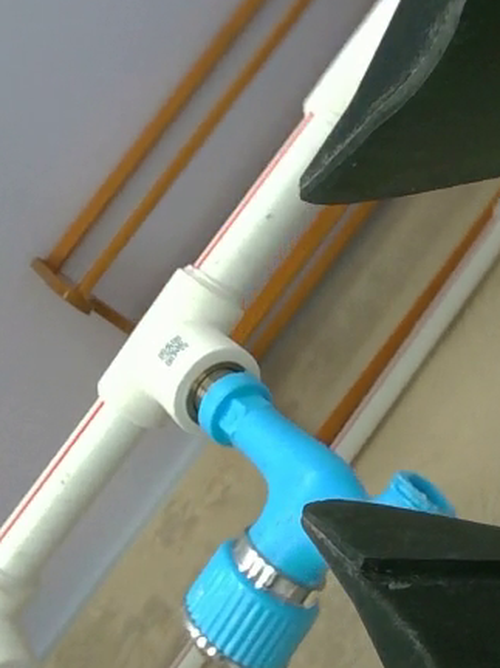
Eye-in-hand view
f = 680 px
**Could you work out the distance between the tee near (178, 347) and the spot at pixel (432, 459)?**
416 millimetres

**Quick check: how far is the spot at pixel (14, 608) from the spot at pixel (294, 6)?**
509 millimetres

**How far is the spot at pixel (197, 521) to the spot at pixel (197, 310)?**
550 millimetres

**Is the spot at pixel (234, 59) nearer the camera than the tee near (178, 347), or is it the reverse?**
The tee near (178, 347)

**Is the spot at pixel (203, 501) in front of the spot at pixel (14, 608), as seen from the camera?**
No

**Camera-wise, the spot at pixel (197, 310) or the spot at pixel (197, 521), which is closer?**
The spot at pixel (197, 310)

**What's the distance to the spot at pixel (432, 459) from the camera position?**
607 millimetres

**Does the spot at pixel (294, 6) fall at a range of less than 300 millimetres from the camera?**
No

